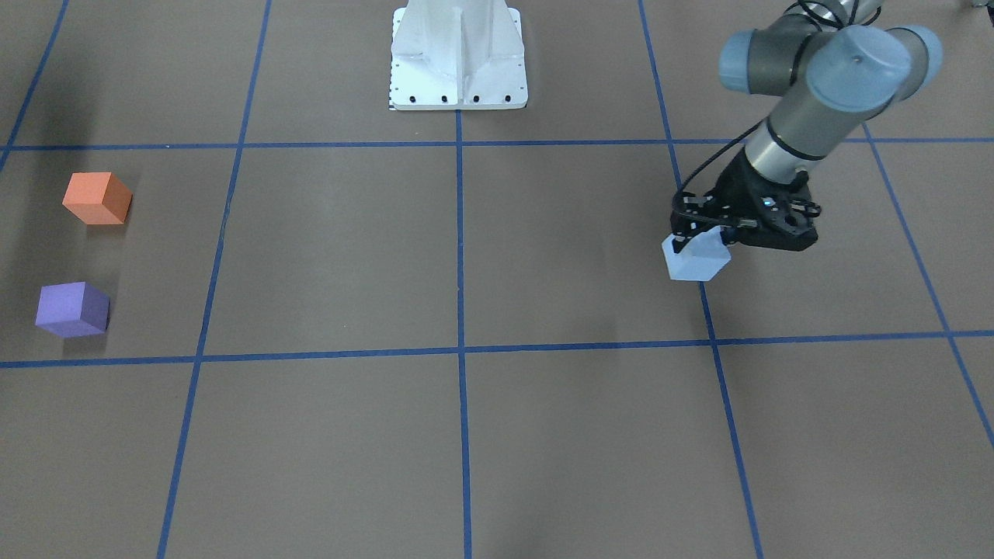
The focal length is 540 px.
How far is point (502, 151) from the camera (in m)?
0.997
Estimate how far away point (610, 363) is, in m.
0.839
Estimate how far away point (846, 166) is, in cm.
101.8
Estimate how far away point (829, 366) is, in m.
0.849
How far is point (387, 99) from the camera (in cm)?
102.5
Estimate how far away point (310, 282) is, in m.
0.873
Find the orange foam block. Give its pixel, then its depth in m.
(96, 197), 0.842 m
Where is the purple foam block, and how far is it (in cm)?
(76, 309), 76.8 cm
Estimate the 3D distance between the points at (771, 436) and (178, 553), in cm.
83.8
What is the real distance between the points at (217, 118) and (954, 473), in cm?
134.0
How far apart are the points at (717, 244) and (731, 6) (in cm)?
75.5
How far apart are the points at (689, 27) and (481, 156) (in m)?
0.564
